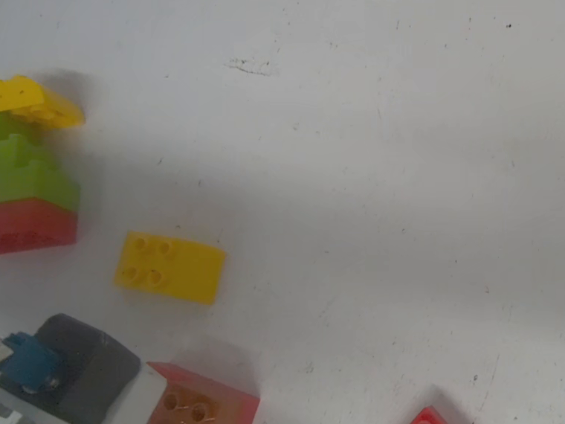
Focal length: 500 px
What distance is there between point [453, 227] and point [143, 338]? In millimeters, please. 196 millimeters
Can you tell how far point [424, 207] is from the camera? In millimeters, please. 282 millimeters
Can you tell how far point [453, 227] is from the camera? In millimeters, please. 272 millimeters
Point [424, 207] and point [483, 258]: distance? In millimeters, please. 45 millimeters
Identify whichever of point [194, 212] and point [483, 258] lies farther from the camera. point [194, 212]
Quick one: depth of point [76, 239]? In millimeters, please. 367 millimeters
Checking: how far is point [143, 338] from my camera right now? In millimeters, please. 329 millimeters
